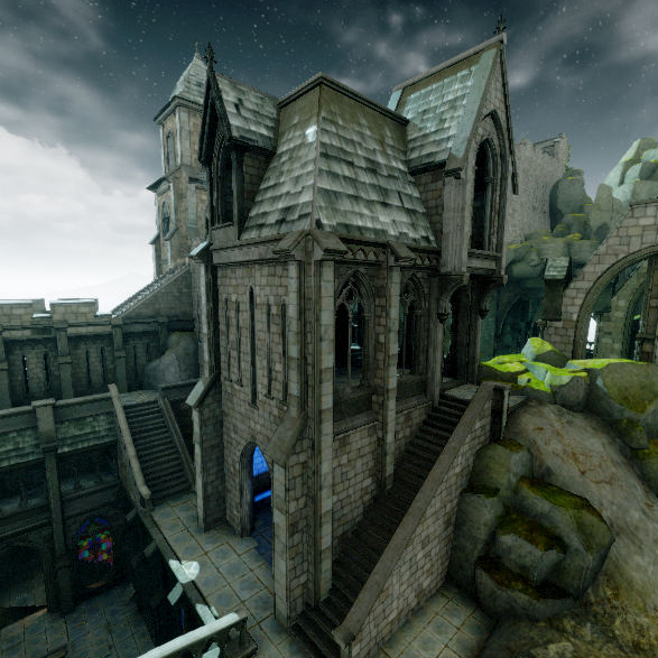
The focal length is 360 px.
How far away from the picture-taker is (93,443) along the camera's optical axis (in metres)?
20.0

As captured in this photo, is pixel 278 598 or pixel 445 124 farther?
pixel 445 124

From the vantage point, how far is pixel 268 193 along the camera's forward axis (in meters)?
13.4

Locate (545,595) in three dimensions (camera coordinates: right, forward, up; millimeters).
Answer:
(6900, 10986, -8502)

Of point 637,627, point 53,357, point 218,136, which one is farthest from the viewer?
point 53,357

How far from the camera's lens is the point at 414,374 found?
606 inches

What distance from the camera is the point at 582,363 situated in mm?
16271

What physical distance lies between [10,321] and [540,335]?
2987 centimetres

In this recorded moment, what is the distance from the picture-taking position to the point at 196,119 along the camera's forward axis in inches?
1208

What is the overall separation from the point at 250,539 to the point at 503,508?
1074 centimetres

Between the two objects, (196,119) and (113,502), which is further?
(196,119)

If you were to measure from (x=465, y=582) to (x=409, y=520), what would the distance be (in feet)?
13.1

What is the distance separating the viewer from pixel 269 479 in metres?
18.5

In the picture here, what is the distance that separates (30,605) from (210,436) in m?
16.2

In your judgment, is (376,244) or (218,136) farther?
(218,136)

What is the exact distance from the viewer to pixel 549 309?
1940 cm

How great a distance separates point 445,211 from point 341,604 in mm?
14557

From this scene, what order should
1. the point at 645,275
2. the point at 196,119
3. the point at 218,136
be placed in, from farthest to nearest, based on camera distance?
the point at 196,119
the point at 645,275
the point at 218,136

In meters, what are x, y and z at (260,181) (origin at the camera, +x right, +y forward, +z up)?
(-2.62, 14.14, 5.72)

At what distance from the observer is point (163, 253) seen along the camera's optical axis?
109ft

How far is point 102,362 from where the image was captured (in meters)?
24.1

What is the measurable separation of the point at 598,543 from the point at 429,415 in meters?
6.92

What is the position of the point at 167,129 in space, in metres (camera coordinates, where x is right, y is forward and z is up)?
(-13.83, 31.81, 17.14)
